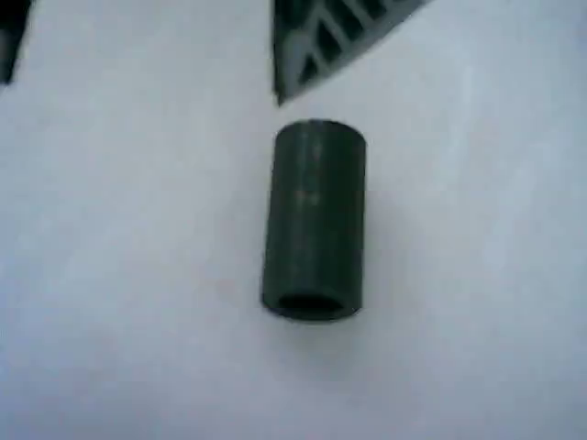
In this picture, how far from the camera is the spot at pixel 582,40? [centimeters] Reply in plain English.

Its depth is about 16.0 cm.

